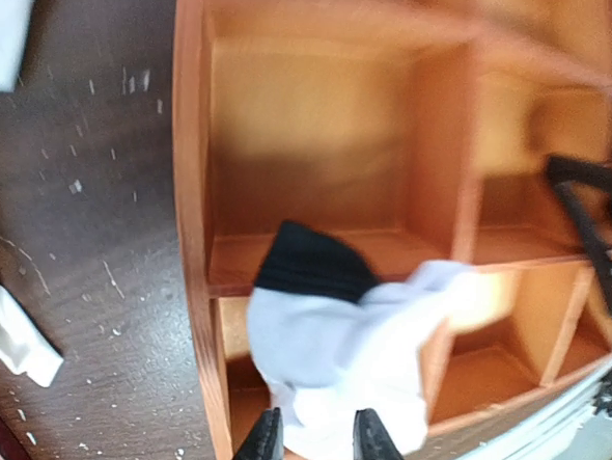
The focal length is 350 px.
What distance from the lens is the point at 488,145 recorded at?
0.513 feet

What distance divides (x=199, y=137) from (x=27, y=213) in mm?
101

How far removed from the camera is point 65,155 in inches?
4.68

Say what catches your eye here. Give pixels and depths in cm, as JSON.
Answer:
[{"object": "underwear", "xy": [345, 370], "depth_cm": 8.9}, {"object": "orange wooden divided tray", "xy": [192, 193], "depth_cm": 8.9}]

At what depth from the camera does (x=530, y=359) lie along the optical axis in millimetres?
165

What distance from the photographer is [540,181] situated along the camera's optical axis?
0.539ft

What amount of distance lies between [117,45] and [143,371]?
0.15 meters

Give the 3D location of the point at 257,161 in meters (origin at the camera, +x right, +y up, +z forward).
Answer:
(-0.019, 0.027, 0.136)

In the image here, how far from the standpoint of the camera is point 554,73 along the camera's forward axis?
0.387 feet

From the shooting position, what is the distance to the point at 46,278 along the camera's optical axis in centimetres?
13.0

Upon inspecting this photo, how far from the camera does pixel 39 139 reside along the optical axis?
11.4 cm

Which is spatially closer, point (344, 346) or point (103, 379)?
point (344, 346)

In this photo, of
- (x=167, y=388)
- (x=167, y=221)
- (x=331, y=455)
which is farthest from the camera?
(x=167, y=388)

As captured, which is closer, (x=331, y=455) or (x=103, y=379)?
(x=331, y=455)

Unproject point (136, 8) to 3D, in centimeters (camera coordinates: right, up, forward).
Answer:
(-6.8, 8.8, 10.9)

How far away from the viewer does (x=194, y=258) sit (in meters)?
0.09

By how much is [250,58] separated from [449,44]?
0.245 ft

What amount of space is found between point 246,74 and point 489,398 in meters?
0.19
